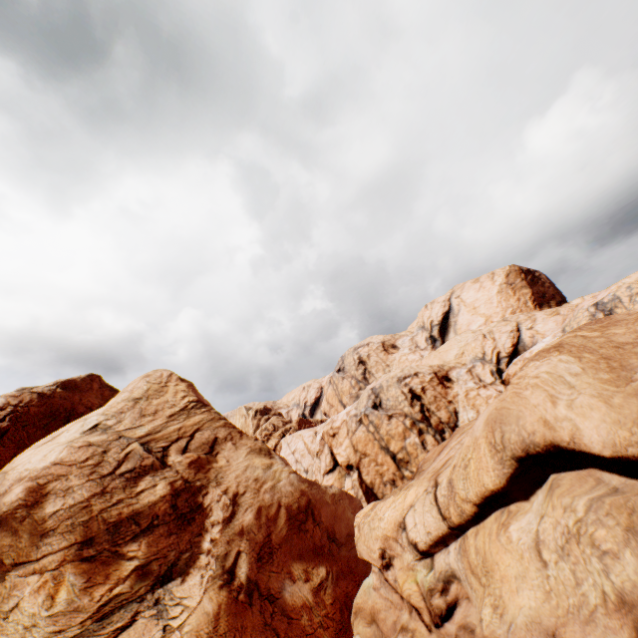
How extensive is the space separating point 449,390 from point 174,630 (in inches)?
1494

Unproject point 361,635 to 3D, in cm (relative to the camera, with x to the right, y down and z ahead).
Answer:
(201, 1505, 1516)

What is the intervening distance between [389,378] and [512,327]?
1887 cm

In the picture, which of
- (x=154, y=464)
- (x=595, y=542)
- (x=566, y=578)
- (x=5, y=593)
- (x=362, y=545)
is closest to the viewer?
(x=595, y=542)

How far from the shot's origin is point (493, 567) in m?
9.52

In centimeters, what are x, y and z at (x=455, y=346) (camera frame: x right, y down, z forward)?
(2255, 454, 5288)

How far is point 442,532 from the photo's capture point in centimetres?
1188

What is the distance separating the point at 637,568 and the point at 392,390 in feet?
127

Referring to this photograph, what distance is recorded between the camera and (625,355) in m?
8.20

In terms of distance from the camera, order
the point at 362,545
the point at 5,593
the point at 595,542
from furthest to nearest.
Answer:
the point at 5,593 > the point at 362,545 > the point at 595,542

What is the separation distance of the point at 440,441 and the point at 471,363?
1316 cm

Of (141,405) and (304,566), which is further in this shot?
(141,405)

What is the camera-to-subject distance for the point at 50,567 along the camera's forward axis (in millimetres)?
17438

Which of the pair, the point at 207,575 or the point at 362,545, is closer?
the point at 362,545

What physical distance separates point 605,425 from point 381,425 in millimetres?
37379

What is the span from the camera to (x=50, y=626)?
15867 mm

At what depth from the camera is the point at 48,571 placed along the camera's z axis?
17.3m

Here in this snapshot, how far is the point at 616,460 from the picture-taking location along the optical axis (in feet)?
26.9

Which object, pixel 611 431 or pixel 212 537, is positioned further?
pixel 212 537

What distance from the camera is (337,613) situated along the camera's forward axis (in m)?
19.3

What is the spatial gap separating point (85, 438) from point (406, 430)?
112ft

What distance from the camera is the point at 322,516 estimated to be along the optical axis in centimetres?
2256

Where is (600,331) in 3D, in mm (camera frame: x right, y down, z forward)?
(8104, 359, 9180)
